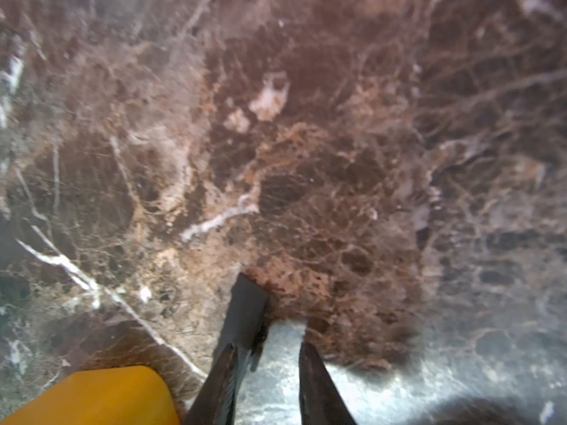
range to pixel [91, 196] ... 12.4 cm
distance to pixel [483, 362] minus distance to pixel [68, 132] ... -4.1 cm
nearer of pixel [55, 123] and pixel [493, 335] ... pixel [493, 335]
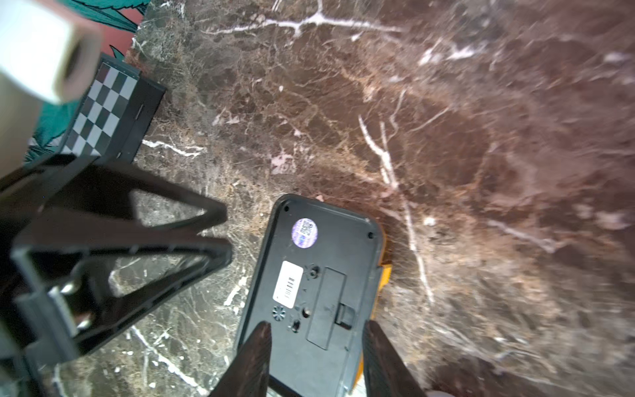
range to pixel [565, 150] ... 16.3 cm
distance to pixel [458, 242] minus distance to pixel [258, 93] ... -9.8 cm
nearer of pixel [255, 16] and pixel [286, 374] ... pixel [286, 374]
